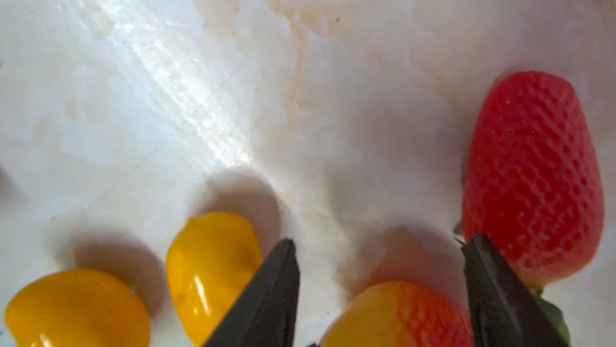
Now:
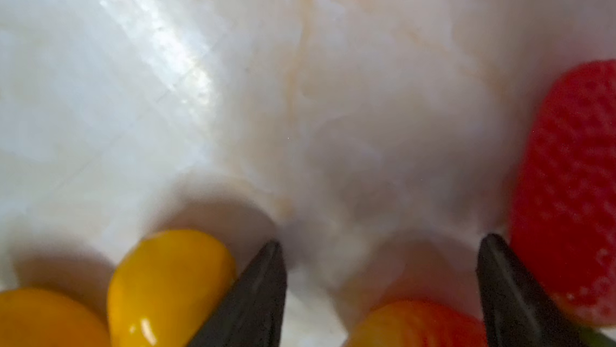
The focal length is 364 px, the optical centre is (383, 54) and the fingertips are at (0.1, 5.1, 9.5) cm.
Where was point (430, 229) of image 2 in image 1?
[405, 216]
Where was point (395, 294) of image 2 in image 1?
[383, 272]
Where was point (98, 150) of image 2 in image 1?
[145, 156]
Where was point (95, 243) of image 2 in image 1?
[138, 232]
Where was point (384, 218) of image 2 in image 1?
[369, 207]
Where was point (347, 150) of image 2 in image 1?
[335, 150]
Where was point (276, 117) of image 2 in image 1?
[280, 126]
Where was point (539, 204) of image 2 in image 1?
[479, 181]
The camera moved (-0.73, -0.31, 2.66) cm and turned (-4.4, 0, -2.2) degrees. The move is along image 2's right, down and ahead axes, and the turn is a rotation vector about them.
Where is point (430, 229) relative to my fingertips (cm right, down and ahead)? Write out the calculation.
Match in image 1: (405, 216)
Lens distortion: small
Corrected for the turn = (405, 216) rotated by (4.4, 0, 2.2) degrees = (399, 184)
Shift in y = 184 − 229 = -45 px
Pixels from centre = 184 − 54 = 130 px
Depth = (focal length × move down − pixels from centre × move ahead) ÷ shift = (364 × (-0.31) − 130 × 2.66) ÷ (-45) = (-112.84 − 345.8) ÷ (-45) = -458.64 ÷ (-45) = 10.2 cm
Right of the camera ≈ 1.3 cm
Down from the camera ≈ 4.6 cm
Offset = (right, down, depth) − fingertips = (1.3, 4.6, 10.2) − (0.1, 5.1, 9.5) = (1.2, -0.5, 0.7) cm
Would the fingertips close on that exact spot? maybe
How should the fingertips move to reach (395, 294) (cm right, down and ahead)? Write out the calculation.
Match in image 1: (383, 272)
Lens distortion: small
Corrected for the turn = (383, 272) rotated by (4.4, 0, 2.2) degrees = (375, 235)
Shift in y = 235 − 294 = -59 px
Pixels from centre = 235 − 54 = 181 px
Depth = (focal length × move down − pixels from centre × move ahead) ÷ shift = (364 × (-0.31) − 181 × 2.66) ÷ (-59) = (-112.84 − 481.46) ÷ (-59) = -594.3 ÷ (-59) = 10.1 cm
Right of the camera ≈ 0.3 cm
Down from the camera ≈ 6.2 cm
Offset = (right, down, depth) − fingertips = (0.3, 6.2, 10.1) − (0.1, 5.1, 9.5) = (0.2, 1.1, 0.6) cm
Would the fingertips close on that exact spot? maybe
